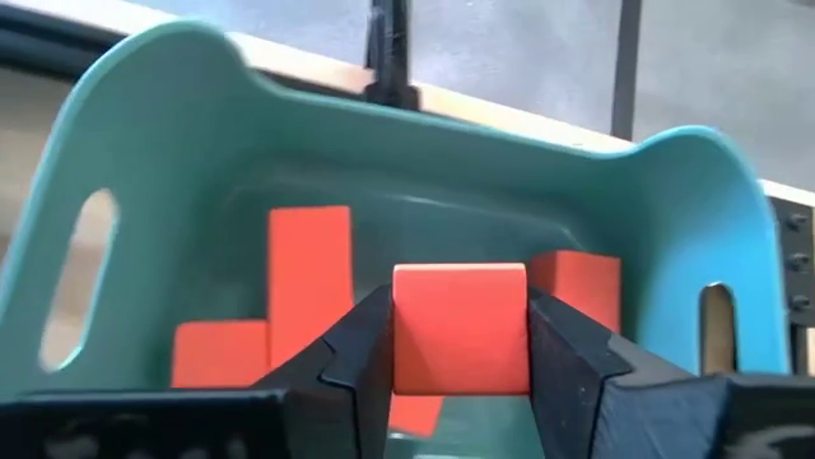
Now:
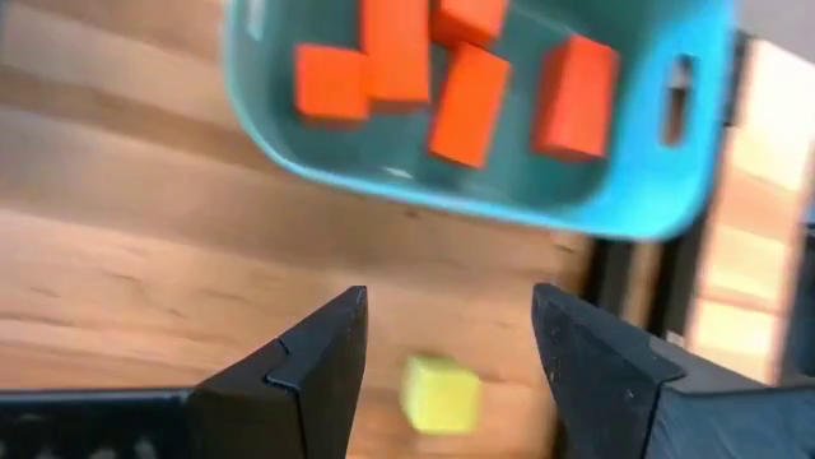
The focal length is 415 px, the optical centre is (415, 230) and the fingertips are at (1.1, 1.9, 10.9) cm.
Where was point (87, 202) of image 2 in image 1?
out of view
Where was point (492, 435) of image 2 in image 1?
out of view
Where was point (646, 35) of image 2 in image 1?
[653, 246]
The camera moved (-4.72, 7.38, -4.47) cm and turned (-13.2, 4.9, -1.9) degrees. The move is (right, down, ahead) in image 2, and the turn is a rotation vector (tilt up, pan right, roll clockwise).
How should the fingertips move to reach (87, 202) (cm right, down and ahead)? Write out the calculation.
Same point in image 1: out of view, so can't triangulate
Depth by eye ≈ 19.0 cm
Right of the camera ≈ -15.3 cm
Down from the camera ≈ -1.3 cm
From the fingertips = (right, down, depth) - fingertips = (-15.3, -1.3, 19.0) - (1.1, 1.9, 10.9) = (-16.4, -3.2, 8.1) cm
Between the fingers? no
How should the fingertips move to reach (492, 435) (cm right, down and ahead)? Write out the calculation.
Same point in image 1: out of view, so can't triangulate
Depth by eye ≈ 25.6 cm
Right of the camera = (x - centre x) × depth / focal length = (492 - 415) × 25.6 / 415 = 4.7 cm
Down from the camera = (y - centre y) × depth / focal length = (435 - 230) × 25.6 / 415 = 12.6 cm
From the fingertips = (right, down, depth) - fingertips = (4.7, 12.6, 25.6) - (1.1, 1.9, 10.9) = (3.6, 10.7, 14.7) cm
Between the fingers? no
